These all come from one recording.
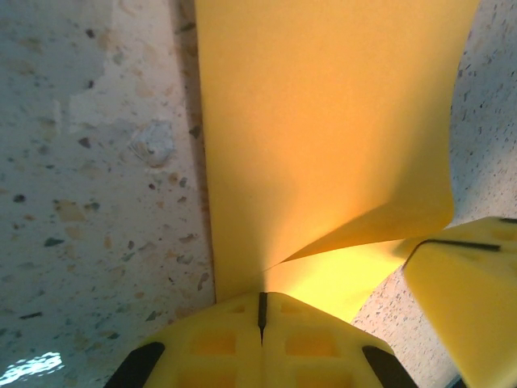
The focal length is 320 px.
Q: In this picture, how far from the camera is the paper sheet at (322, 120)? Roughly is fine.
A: 8 centimetres
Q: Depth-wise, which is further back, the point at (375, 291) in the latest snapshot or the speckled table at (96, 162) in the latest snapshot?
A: the point at (375, 291) in the latest snapshot
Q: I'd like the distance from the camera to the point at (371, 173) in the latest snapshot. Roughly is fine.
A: 10 centimetres
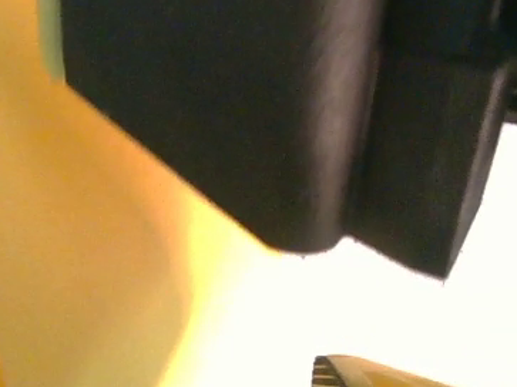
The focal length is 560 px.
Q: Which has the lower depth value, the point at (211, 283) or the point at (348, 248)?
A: the point at (211, 283)
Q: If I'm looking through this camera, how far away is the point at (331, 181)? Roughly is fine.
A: 5 centimetres
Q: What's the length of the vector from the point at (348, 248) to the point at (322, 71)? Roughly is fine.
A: 15 centimetres
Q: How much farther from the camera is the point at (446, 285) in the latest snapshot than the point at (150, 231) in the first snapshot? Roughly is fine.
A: 20 centimetres
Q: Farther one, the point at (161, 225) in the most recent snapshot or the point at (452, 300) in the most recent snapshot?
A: the point at (452, 300) in the most recent snapshot
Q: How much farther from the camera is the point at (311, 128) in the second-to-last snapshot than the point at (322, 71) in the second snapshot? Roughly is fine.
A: 3 centimetres
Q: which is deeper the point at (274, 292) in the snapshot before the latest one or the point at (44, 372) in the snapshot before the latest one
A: the point at (274, 292) in the snapshot before the latest one
